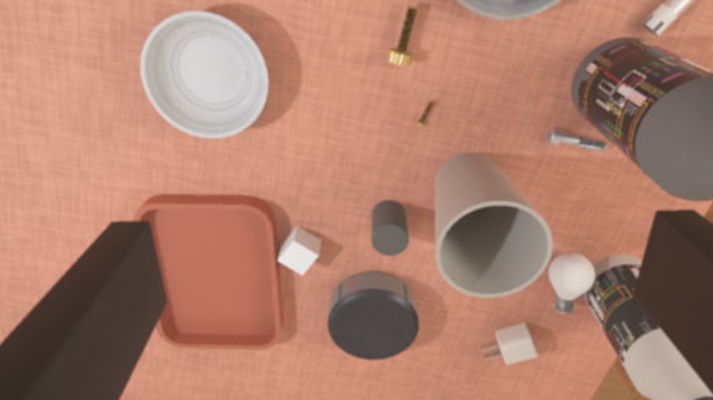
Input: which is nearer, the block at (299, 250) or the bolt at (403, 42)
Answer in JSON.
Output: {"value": "bolt"}
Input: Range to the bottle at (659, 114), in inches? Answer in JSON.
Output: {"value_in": 11.5}
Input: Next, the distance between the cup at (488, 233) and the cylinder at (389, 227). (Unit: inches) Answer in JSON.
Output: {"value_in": 3.1}
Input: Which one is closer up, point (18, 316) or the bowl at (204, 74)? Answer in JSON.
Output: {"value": "bowl at (204, 74)"}
